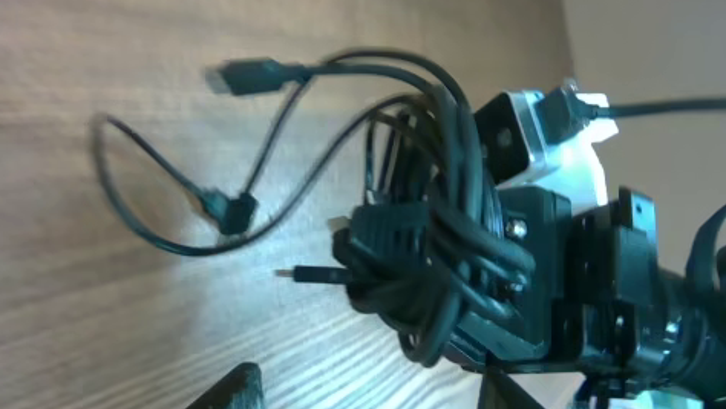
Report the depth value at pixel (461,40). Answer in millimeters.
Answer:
537
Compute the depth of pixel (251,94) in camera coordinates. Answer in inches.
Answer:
12.2
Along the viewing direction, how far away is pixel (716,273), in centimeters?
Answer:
20.4
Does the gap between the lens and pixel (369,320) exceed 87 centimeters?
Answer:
no
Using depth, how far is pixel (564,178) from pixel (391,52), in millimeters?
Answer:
248
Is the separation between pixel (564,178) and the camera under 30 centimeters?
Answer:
yes
